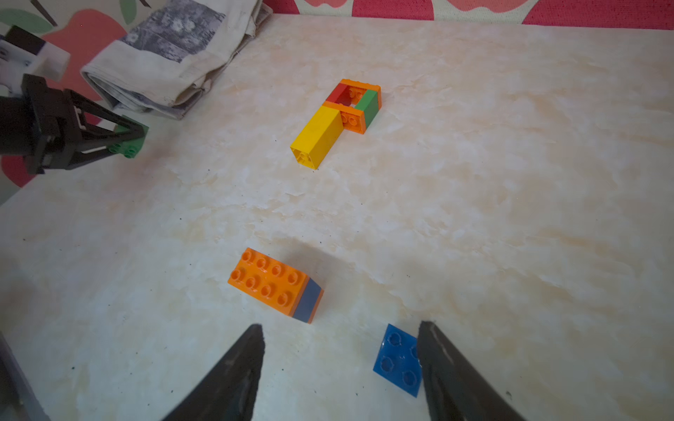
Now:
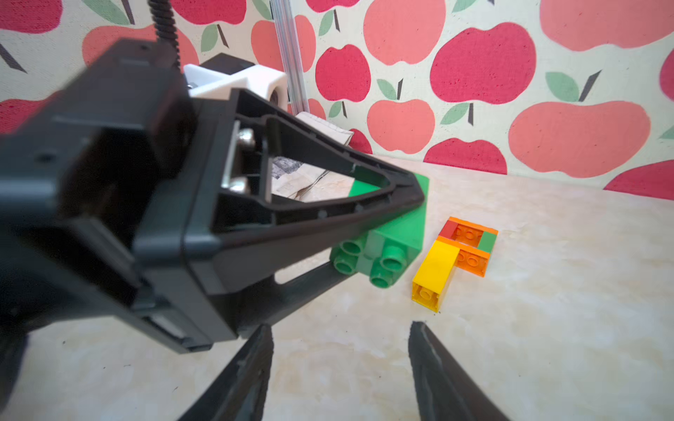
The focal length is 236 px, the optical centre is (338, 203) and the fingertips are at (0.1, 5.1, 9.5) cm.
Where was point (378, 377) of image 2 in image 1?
[260, 221]
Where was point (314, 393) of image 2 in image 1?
[213, 239]
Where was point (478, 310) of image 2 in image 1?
[349, 162]
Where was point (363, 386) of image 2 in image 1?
[248, 229]
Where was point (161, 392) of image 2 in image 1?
[106, 256]
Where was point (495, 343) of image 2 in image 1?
[353, 185]
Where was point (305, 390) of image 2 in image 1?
[207, 237]
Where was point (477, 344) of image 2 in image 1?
[339, 188]
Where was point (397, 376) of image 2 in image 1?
[274, 219]
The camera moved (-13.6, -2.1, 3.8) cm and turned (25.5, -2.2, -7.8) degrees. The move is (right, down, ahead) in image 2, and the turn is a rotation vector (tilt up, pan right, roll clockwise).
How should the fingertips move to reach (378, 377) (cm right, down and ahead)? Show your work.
In image 1: (260, 221)
Lens distortion: small
Corrected for the turn = (260, 221) rotated by (-25.5, 2.2, 7.8) degrees = (250, 325)
Disparity in x = 250 - 378 = -128 px
Pixels from centre = 250 - 338 = -88 px
Depth = (focal length * move right - pixels from centre * move ahead) / disparity = (236 * (-13.6) - (-88) * 3.8) / (-128) = (-3209.6 - (-334.4)) / (-128) = -2875.2 / (-128) = 22.5 cm
Right of the camera ≈ 3.8 cm
Down from the camera ≈ 15.5 cm
From the fingertips = (right, down, depth) - fingertips = (3.8, 15.5, 22.5) - (0.1, 5.1, 9.5) = (3.7, 10.4, 13.0) cm
Between the fingers? no
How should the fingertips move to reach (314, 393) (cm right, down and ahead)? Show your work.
In image 1: (213, 239)
Lens distortion: small
Corrected for the turn = (213, 239) rotated by (-25.5, 2.2, 7.8) degrees = (192, 339)
Disparity in x = 192 - 314 = -122 px
Pixels from centre = 192 - 338 = -146 px
Depth = (focal length * move right - pixels from centre * move ahead) / disparity = (236 * (-13.6) - (-146) * 3.8) / (-122) = (-3209.6 - (-554.8)) / (-122) = -2654.8 / (-122) = 21.8 cm
Right of the camera ≈ -2.3 cm
Down from the camera ≈ 16.4 cm
From the fingertips = (right, down, depth) - fingertips = (-2.3, 16.4, 21.8) - (0.1, 5.1, 9.5) = (-2.4, 11.3, 12.3) cm
Between the fingers? no
